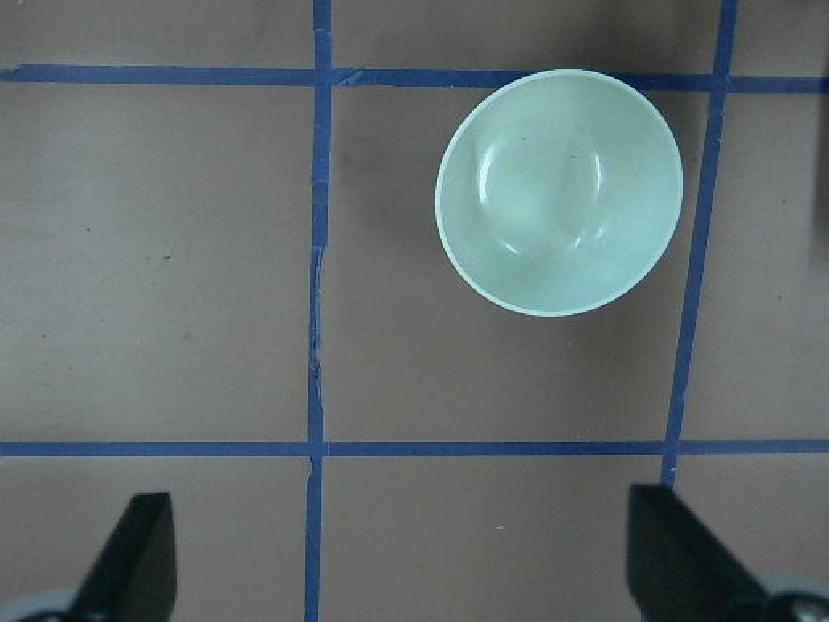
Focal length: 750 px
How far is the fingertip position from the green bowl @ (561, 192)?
About 0.327 m from the green bowl @ (561, 192).
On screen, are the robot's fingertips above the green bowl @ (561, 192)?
No.
